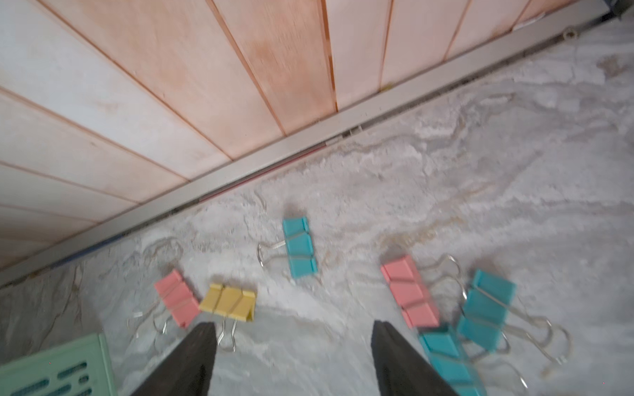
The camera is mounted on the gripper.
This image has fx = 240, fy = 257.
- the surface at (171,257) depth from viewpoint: 252 mm
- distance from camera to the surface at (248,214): 247 mm
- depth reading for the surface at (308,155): 251 mm
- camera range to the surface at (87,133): 175 mm
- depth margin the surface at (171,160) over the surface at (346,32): 63 mm
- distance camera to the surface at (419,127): 238 mm
